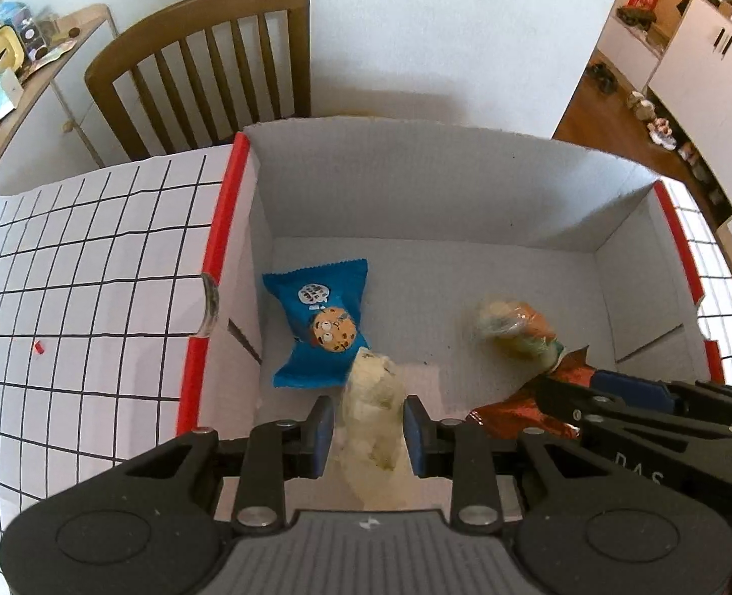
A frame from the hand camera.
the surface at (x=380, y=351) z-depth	0.249 m
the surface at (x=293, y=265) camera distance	0.272 m
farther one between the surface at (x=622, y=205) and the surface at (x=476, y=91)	The surface at (x=476, y=91)
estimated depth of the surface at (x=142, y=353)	0.244 m
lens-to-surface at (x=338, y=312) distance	0.217 m
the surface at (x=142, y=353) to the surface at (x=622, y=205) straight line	0.376 m
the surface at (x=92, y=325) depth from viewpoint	0.250 m
